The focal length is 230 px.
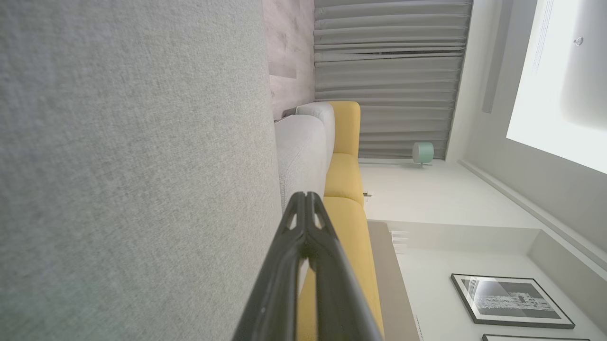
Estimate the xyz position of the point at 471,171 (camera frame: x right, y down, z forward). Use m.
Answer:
(2.276, -0.131, 3.094)

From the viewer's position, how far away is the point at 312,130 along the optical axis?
118.9cm

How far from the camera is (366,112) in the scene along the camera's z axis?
3.502m

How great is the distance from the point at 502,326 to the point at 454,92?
3.003 meters

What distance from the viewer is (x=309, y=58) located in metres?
2.880

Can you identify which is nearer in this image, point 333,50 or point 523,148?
point 523,148

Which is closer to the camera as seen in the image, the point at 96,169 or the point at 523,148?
the point at 96,169

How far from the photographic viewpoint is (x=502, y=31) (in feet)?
8.747

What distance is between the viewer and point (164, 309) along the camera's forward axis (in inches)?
5.59

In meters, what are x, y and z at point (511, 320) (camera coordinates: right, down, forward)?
(1.289, 0.870, 1.361)

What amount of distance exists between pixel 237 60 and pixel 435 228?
2.163 meters

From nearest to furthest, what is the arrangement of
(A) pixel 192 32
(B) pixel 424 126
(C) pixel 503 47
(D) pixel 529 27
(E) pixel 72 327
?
(E) pixel 72 327
(A) pixel 192 32
(D) pixel 529 27
(C) pixel 503 47
(B) pixel 424 126

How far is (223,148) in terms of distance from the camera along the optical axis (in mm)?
200

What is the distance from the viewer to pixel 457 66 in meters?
3.101

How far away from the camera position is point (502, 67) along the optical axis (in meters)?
2.683

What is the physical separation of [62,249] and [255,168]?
0.194 m

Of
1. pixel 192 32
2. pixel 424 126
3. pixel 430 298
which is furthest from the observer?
pixel 424 126

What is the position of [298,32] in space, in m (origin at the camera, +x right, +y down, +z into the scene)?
(-0.046, -1.428, 2.208)

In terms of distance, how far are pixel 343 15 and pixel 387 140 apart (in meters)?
1.865

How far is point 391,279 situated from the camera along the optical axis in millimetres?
1401

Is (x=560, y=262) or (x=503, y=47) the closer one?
(x=560, y=262)

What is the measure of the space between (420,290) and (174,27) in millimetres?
1959

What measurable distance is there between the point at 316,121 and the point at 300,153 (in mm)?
690
